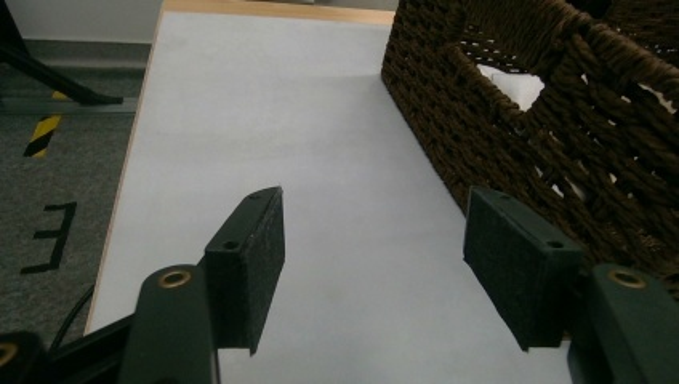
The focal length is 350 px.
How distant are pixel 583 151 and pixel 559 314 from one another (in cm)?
10.8

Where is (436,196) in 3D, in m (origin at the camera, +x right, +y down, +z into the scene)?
(0.065, 0.003, 0.235)

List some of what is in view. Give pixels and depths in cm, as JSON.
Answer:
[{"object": "woven wall", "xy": [559, 120], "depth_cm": 15.8}]

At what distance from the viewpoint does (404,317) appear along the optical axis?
0.173 m

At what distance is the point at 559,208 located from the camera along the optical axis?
164 mm

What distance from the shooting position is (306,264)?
185 millimetres

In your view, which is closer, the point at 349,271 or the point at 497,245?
the point at 497,245

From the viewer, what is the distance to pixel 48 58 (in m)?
1.271

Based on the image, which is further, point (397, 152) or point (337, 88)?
point (337, 88)

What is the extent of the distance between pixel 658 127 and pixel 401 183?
13.7 cm

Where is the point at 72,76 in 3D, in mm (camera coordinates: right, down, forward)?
(-968, -422, 1248)

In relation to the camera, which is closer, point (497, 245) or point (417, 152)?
point (497, 245)

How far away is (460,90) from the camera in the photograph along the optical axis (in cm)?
21.9

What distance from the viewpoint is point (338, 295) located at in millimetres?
176

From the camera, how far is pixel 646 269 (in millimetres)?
134

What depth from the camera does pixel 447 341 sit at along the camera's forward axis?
16.8cm

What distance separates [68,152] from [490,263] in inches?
48.94

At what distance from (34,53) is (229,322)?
168.5 cm
